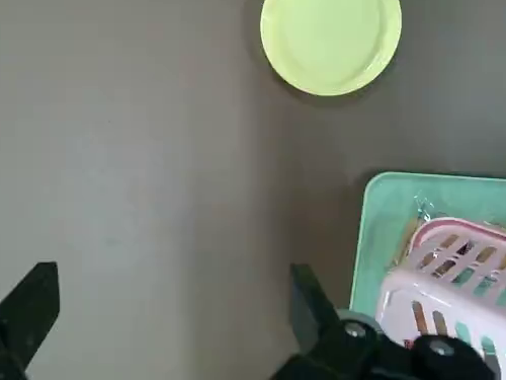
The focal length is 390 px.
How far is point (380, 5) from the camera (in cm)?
52.1
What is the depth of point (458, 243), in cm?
38.3
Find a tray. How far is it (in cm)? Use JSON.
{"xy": [378, 227], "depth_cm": 56.3}
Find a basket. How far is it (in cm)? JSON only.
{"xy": [453, 285], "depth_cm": 31.6}
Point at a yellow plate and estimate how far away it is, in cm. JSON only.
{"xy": [332, 22], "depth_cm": 52.9}
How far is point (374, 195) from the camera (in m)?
0.56
